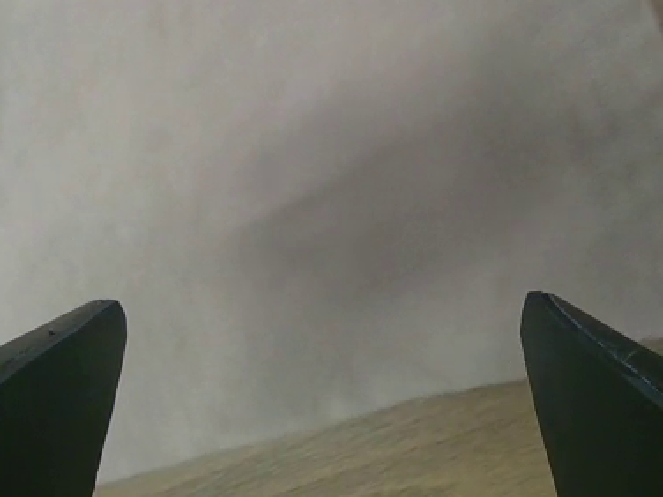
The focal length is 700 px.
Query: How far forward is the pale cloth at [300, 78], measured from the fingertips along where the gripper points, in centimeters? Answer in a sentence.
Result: The axial distance from the jaws to the pale cloth at [300, 78] is 6.2 centimeters.
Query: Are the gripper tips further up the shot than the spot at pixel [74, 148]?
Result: Nope.
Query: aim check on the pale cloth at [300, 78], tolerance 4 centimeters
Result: yep
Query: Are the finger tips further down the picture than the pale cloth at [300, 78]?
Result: Yep.
